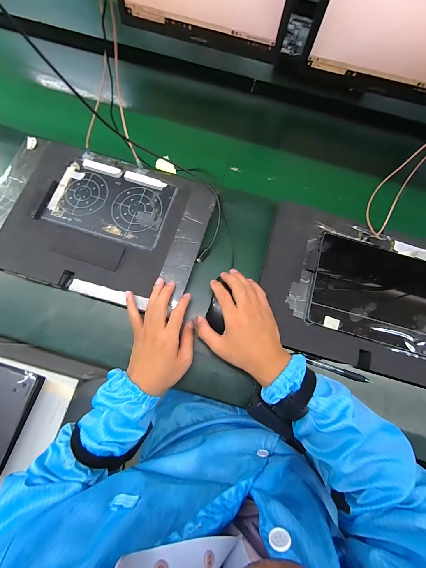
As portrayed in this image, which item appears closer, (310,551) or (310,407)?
(310,551)

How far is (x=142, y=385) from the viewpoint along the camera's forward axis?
0.331 metres

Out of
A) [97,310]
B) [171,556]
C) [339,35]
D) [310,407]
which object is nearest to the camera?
[171,556]

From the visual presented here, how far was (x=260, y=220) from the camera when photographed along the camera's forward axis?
45.1 cm

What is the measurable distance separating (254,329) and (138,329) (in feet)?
0.593

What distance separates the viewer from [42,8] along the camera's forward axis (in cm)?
84.8

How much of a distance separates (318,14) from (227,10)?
0.176 m

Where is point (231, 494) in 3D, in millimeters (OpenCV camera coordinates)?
(22, 253, 278)

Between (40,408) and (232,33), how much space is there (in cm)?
86.8

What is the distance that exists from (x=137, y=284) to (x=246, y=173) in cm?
33.3

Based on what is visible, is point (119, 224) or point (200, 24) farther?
point (200, 24)

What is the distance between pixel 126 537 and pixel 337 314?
0.385 m

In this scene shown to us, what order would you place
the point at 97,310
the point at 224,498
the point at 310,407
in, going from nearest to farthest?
the point at 224,498, the point at 310,407, the point at 97,310

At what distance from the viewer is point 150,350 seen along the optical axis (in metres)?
0.340

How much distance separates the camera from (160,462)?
33.7 centimetres

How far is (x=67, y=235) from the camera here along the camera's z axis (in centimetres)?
40.1

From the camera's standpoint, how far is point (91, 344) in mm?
393

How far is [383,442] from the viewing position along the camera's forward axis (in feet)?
0.947

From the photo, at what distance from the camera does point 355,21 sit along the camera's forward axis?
1.380 ft

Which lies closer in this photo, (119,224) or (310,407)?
(310,407)

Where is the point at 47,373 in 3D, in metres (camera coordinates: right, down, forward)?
(-0.336, 0.182, 0.470)

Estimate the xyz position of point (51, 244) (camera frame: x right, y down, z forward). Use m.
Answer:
(-0.276, -0.067, 0.394)

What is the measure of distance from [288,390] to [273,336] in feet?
0.249
